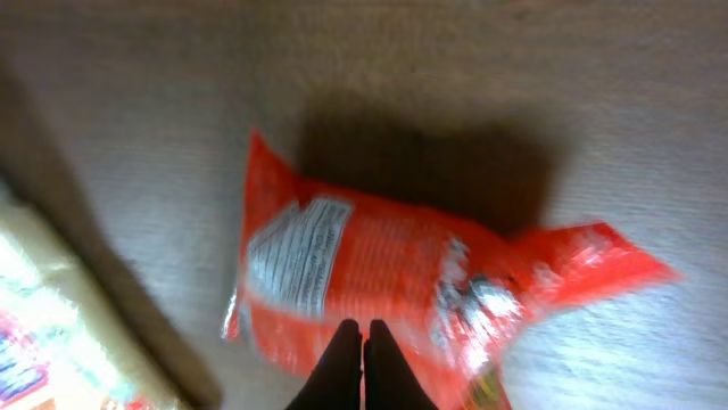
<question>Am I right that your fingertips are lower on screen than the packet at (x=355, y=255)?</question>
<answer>Yes.</answer>
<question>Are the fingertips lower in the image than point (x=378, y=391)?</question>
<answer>No.</answer>
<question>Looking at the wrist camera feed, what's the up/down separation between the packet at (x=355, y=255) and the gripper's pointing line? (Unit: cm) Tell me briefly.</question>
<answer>Looks like 0.7 cm up.</answer>
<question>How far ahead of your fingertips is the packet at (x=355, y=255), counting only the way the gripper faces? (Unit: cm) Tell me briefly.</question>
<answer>2.9 cm forward.</answer>
